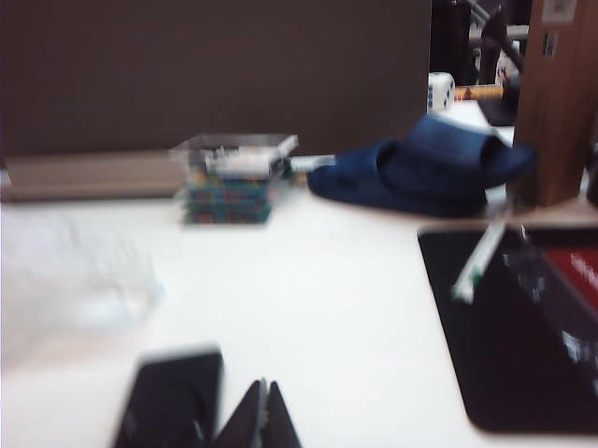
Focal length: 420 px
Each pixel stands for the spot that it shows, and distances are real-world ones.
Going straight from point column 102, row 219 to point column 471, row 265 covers 0.53m.
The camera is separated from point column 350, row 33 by 0.67m.
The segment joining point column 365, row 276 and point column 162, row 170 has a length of 0.48m.
